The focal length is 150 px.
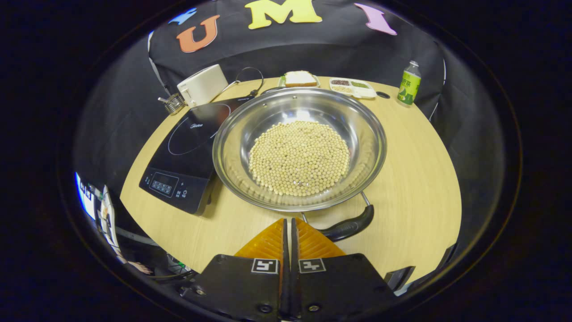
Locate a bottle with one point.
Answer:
(409,83)

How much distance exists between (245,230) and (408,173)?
1.058 ft

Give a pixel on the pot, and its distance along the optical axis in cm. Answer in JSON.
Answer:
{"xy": [299, 147], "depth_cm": 24.9}

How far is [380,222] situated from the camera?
0.172 meters

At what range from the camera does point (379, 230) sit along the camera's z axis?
6.53 inches

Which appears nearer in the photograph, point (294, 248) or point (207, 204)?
point (294, 248)

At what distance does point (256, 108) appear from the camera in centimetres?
26.7

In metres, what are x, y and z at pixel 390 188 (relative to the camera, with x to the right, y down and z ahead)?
(0.181, 0.049, 0.201)

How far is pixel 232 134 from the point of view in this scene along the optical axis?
9.44 inches

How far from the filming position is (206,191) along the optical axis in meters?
0.203

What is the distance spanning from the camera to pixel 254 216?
0.212m

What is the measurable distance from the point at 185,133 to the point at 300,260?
39.4 cm

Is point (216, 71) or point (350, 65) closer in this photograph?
point (216, 71)

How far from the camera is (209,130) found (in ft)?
0.937

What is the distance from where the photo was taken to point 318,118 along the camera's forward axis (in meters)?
0.275

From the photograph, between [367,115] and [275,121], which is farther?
[275,121]

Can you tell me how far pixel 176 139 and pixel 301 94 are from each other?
1.090 feet

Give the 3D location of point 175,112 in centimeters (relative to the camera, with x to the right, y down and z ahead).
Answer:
(-55.1, -28.8, 50.4)

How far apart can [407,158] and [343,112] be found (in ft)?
0.590
